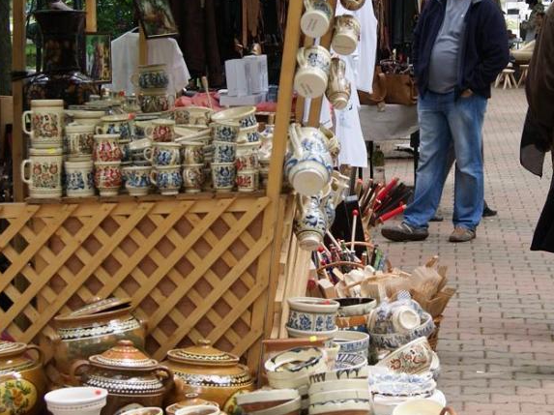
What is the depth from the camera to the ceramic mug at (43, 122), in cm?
520.7
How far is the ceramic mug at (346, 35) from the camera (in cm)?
612.9
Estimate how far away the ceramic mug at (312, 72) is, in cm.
547.7
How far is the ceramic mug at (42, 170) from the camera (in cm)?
509.4
